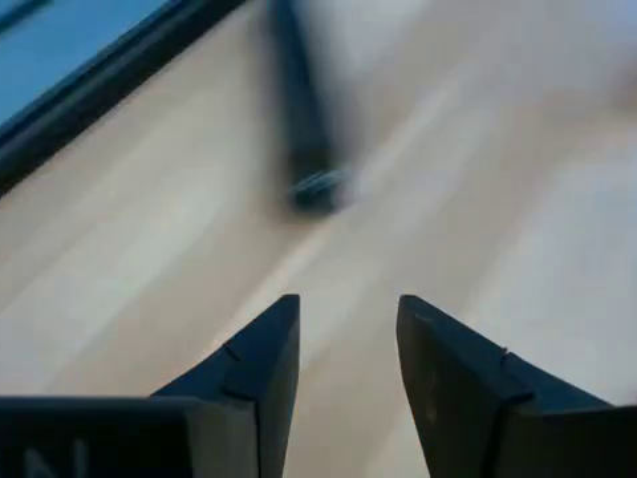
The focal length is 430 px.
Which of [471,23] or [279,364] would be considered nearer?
[279,364]

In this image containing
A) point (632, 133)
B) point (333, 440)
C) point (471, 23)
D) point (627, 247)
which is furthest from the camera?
point (471, 23)

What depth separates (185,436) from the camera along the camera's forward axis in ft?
0.113

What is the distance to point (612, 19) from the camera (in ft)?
1.065

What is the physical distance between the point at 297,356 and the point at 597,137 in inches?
10.88

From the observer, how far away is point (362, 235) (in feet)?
0.783

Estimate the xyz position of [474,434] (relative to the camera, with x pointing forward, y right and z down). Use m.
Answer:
(0.066, 0.024, 0.030)

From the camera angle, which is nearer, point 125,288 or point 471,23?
point 125,288

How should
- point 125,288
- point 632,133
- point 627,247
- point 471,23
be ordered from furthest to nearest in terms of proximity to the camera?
1. point 471,23
2. point 632,133
3. point 627,247
4. point 125,288

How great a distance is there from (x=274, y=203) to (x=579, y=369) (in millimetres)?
181

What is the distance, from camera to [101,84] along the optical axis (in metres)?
0.247

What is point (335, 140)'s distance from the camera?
0.260 metres

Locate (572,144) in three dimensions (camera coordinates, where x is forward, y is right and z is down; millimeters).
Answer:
(275, 162, -61)

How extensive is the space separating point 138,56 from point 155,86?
20 mm

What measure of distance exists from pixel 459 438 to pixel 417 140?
22.2 cm

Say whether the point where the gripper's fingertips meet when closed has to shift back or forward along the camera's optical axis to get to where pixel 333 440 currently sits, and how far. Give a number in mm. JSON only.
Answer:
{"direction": "forward", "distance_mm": 87}

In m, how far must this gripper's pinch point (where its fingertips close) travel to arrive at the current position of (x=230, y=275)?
0.128

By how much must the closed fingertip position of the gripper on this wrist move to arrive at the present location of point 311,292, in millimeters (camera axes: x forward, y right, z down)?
(114, -13, 8)

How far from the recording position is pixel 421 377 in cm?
8.7

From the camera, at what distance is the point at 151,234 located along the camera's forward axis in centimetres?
23.0

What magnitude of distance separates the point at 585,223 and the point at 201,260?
0.726ft

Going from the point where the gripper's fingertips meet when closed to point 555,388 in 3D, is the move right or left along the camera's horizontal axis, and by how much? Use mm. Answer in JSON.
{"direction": "right", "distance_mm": 26}

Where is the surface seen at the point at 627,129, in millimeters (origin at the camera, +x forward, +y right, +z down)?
(283, 203, -72)

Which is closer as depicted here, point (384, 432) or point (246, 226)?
point (384, 432)

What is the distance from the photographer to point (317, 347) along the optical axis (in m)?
0.213

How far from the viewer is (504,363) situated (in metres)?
0.070

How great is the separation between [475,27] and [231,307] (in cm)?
26.3
